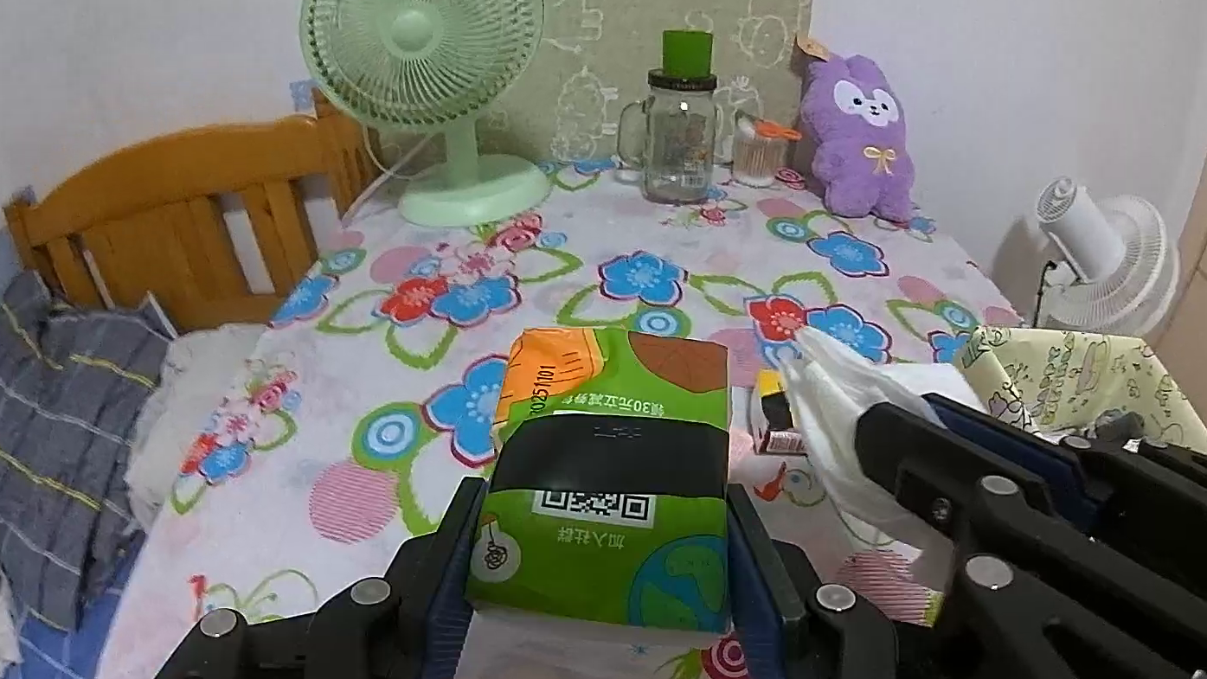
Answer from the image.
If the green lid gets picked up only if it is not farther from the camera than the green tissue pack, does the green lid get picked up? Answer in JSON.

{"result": "no"}

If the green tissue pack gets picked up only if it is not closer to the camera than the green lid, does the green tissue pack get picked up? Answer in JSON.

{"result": "no"}

